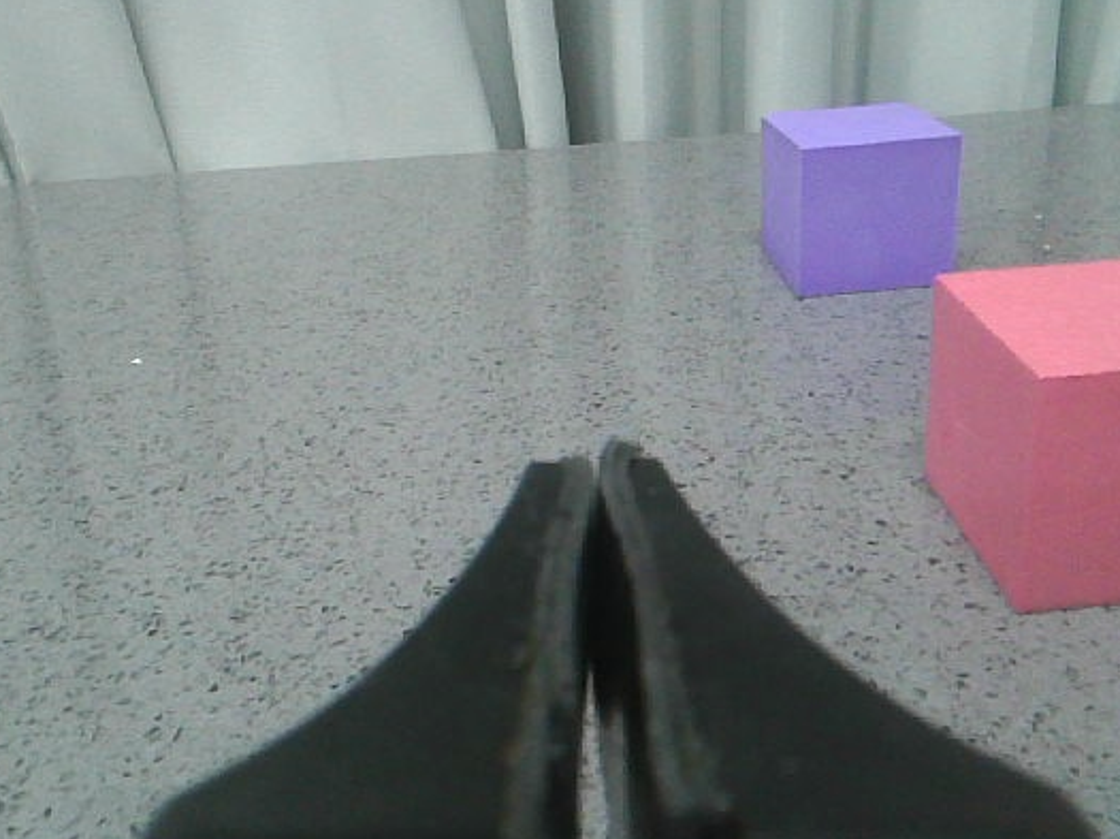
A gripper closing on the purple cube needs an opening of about 7.6 cm.
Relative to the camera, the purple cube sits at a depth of 38.8 cm.
